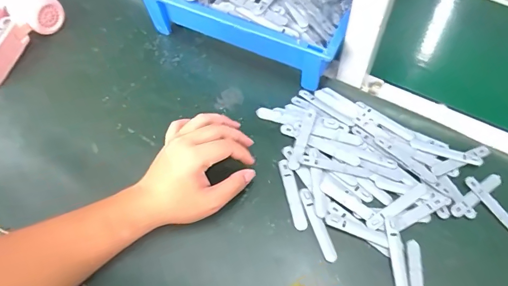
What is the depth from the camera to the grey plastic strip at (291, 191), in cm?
47.1
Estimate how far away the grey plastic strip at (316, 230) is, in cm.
45.3
